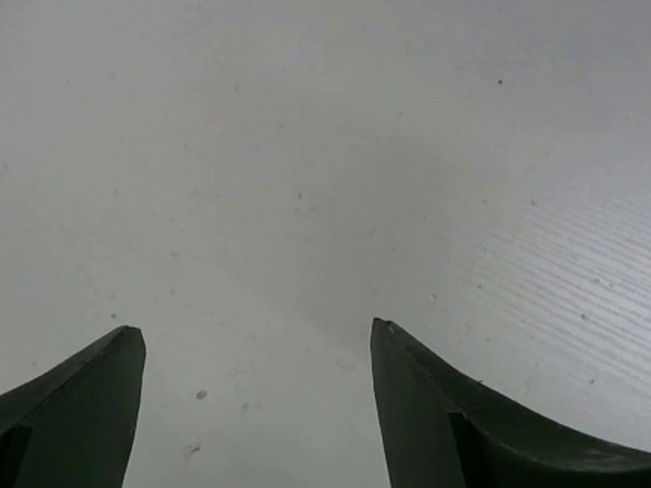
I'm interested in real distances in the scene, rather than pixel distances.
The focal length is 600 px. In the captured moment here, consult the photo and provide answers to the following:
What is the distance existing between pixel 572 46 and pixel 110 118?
0.260 m

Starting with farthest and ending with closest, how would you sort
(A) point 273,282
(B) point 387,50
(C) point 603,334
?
(B) point 387,50, (A) point 273,282, (C) point 603,334

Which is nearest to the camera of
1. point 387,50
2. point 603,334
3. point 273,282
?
point 603,334

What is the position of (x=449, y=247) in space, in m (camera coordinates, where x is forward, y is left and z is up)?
(0.291, -0.059, -0.002)

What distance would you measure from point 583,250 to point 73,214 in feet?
0.906

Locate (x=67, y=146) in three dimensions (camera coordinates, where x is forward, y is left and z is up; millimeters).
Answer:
(364, 161, 61)

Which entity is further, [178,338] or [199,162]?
[199,162]

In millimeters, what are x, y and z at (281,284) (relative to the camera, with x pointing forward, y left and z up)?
(306, 23, -21)

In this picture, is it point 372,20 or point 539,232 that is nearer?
point 539,232

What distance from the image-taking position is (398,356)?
120 mm

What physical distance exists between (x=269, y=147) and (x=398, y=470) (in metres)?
0.234

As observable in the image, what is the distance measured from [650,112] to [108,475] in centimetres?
27.8

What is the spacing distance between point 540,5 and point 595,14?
26 millimetres

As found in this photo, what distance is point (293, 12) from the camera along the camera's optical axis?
0.349 metres

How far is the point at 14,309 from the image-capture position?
341 millimetres

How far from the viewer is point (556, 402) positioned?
263 mm

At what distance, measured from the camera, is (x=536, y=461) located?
65 mm

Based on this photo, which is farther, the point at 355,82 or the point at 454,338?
the point at 355,82

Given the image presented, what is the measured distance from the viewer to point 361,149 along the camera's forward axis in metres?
0.316

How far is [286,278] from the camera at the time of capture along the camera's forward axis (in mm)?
307

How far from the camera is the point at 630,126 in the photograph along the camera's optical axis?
0.287m

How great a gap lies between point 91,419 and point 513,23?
0.949 feet

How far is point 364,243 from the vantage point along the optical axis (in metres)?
0.302
